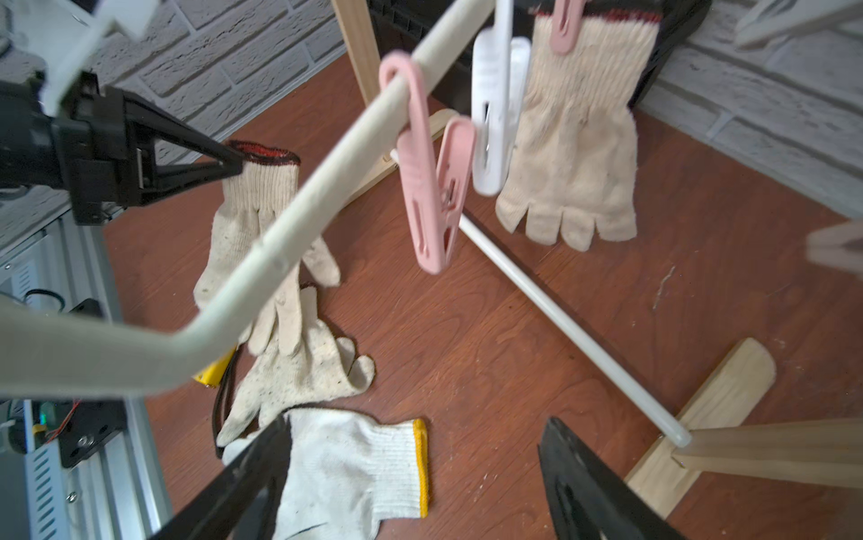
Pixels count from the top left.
Please state the horizontal and vertical adjustment that aligns the gripper's axis with the dirty knit glove at (x=358, y=471). (Unit: cm) A rough figure will do. Return JSON. Positive means right and down.
=> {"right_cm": -6, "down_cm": 20}
How much must you move, and which ways, to put your fingers on the pink clip at (x=564, y=29) in cm? A rough figure will do. Return JSON. Count right and down and forward as positive.
=> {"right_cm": 10, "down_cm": -13, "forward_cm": 20}
I need the approach-axis distance from the fingertips to the dirty knit glove at (x=358, y=471). (Unit: cm) A rough figure will do. Return JSON.
=> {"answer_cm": 11}
